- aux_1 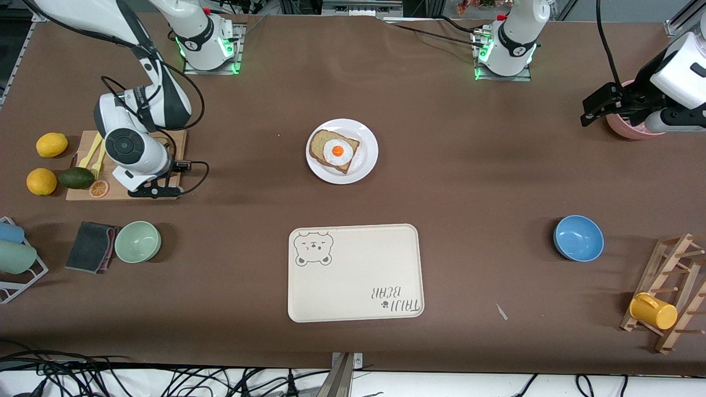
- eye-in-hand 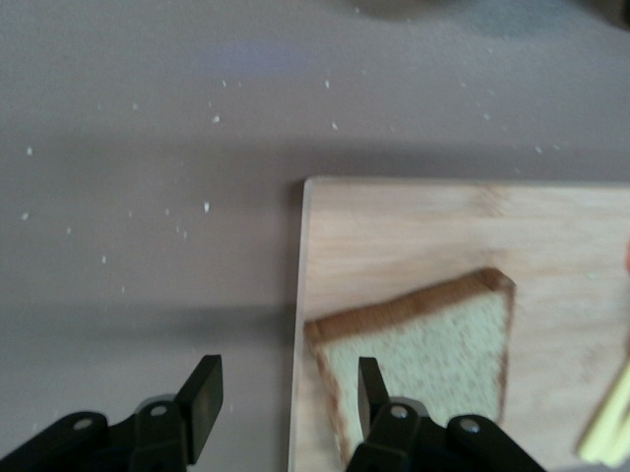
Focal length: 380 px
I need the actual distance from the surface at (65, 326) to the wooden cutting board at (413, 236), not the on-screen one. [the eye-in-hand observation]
It's about 7.2 inches.
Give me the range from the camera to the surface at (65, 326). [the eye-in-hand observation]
I'd estimate 7.5 inches.
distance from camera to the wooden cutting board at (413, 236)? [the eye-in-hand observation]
Somewhere near 7.8 inches.
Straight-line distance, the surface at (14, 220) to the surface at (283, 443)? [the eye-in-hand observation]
Approximately 7.9 inches.
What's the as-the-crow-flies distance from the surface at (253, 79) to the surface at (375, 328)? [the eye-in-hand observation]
Around 5.3 inches.
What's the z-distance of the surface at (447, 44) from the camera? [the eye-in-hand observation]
It's roughly 7.1 inches from the lens.
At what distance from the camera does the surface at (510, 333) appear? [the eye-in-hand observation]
Maybe 8.5 inches.
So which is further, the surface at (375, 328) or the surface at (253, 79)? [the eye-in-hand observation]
The farther one is the surface at (375, 328).
